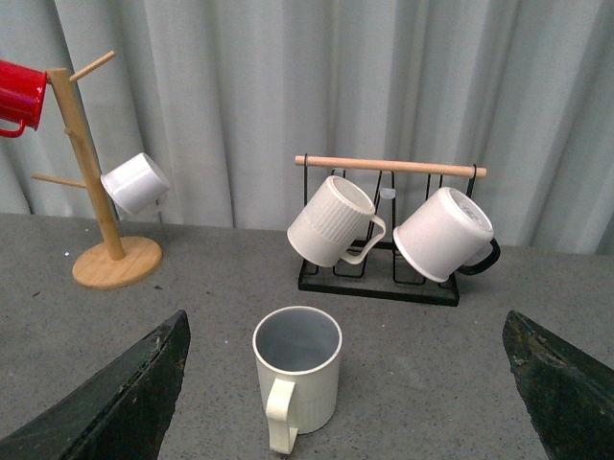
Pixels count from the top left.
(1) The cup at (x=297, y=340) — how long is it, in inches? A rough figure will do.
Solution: 5 in.
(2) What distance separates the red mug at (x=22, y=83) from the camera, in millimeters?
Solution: 425 mm.
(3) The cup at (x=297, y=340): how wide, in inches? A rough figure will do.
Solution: 3 in.
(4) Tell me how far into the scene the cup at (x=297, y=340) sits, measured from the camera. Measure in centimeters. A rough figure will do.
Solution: 39 cm.
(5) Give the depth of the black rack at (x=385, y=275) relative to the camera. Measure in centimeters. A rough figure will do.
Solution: 58 cm.
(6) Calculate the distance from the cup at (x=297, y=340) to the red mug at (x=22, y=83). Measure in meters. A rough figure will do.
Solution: 0.42 m.
